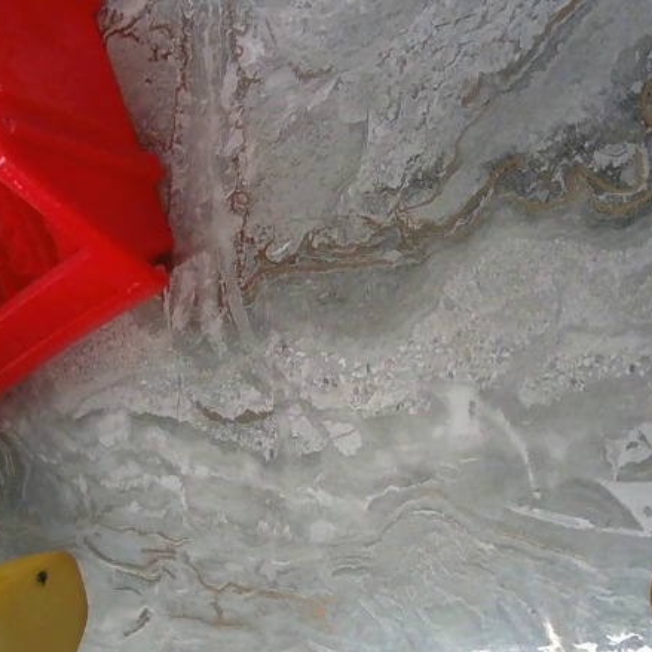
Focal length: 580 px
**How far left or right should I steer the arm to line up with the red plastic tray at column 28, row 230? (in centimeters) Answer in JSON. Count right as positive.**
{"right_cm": -14.8}

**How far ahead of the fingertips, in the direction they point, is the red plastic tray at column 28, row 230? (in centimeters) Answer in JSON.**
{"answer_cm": 18.6}

